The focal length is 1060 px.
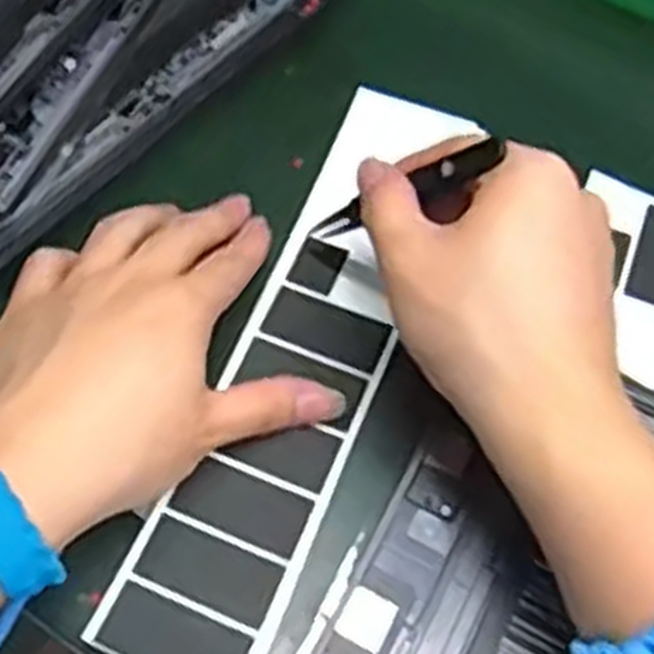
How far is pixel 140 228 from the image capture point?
407mm

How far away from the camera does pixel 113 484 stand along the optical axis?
345mm

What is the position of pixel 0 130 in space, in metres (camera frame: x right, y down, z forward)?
(-0.130, -0.078, 0.410)

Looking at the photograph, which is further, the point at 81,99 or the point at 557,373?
the point at 81,99

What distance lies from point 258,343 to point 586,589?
0.560 ft

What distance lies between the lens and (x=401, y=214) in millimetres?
358

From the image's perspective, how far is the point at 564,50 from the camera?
515mm

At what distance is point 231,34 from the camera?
0.47m

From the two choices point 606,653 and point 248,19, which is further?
point 248,19

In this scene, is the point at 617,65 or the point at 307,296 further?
the point at 617,65

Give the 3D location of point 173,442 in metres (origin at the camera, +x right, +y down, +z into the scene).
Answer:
(-0.052, 0.039, 0.361)

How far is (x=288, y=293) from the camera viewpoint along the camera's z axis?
43.6 cm

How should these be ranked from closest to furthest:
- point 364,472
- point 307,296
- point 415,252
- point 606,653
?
point 606,653 < point 415,252 < point 364,472 < point 307,296

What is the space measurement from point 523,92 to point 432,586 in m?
0.26

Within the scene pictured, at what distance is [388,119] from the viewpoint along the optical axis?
1.574ft

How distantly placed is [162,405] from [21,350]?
0.05m

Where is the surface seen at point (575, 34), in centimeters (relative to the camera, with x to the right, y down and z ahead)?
(12.0, -14.2, 51.2)

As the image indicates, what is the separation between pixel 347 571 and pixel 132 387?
0.10 metres

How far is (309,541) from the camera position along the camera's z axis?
15.23 inches

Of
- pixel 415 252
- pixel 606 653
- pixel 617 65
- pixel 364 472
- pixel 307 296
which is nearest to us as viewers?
pixel 606 653

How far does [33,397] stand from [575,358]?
171mm

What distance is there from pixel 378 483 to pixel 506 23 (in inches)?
9.98

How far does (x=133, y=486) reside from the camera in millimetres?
356
